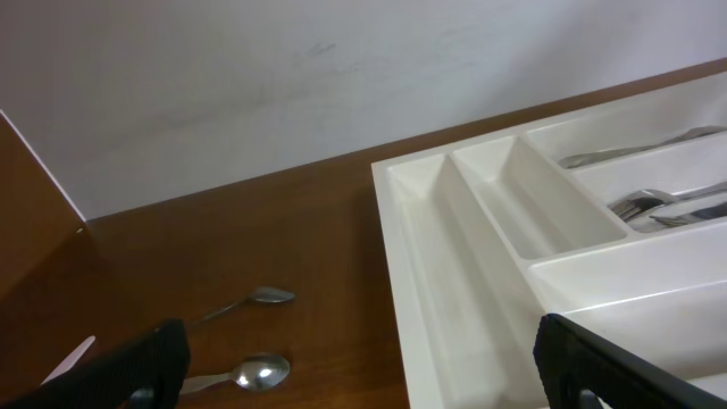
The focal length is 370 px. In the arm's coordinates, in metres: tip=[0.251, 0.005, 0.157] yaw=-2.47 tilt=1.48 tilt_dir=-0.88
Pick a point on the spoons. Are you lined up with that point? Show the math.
Spoons: pixel (256, 298)
Spot straight below the gripper: below the image
Gap right in the image ≈ -0.151 m
Gap up in the image ≈ 0.201 m
Image right, in the arm's axes = (cos(yaw), sin(yaw)) = (cos(-2.47), sin(-2.47)) = (-0.783, -0.622)
Image up, in the arm's axes = (-sin(yaw), cos(yaw)) = (0.622, -0.783)
Move = gap right · image right + gap up · image up = -0.151 · (-0.783, -0.622) + 0.201 · (0.622, -0.783) = (0.243, -0.063) m
Goal = tip + move = (0.251, 0.005) + (0.243, -0.063) = (0.494, -0.058) m
Distance to move = √(0.243² + (-0.063)²) = 0.251 m
Lined up (within 0.02 m)? 0.251 ≥ 0.02, so no
